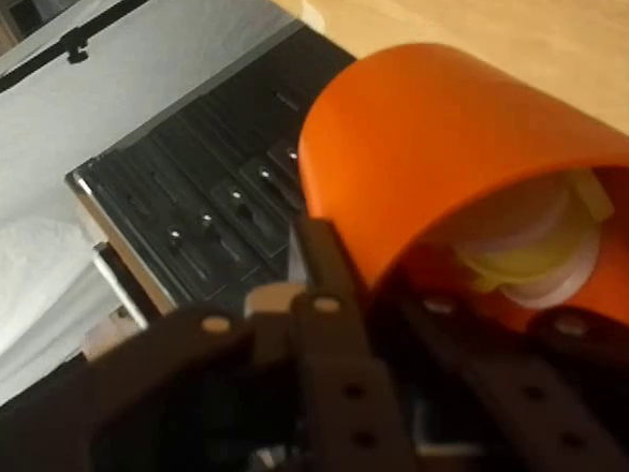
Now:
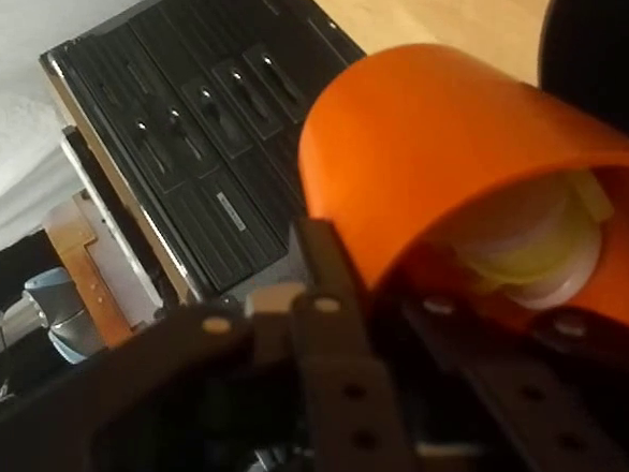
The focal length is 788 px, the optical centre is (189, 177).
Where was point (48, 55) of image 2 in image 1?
[74, 173]
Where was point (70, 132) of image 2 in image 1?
[102, 248]
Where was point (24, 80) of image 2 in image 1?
[49, 203]
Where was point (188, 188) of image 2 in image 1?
[229, 291]
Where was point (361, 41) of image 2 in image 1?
hidden
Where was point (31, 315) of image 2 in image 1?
hidden
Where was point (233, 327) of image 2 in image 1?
on the gripper
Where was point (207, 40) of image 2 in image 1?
[230, 141]
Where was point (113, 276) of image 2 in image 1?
hidden
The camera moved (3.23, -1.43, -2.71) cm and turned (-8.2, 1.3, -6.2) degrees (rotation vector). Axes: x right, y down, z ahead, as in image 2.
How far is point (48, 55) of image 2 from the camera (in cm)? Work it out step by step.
Same point in image 1: (74, 173)
Lens distortion: small
With the camera's turn undone = (74, 173) rotated by (8.2, -1.3, 6.2) degrees = (61, 46)
Parallax in x = 61 − 48 = 13 px
Pixels from centre = 61 − 189 = -128 px
Depth = (focal length × move right − pixels from centre × move ahead) / parallax = (788 × 3.23 − (-128) × (-2.71)) / 13 = (2545.24 − 346.88) / 13 = 2198.36 / 13 = 169.1 cm
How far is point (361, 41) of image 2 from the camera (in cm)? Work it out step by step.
Same point in image 1: hidden, so can't triangulate
Depth ≈ 48.9 cm
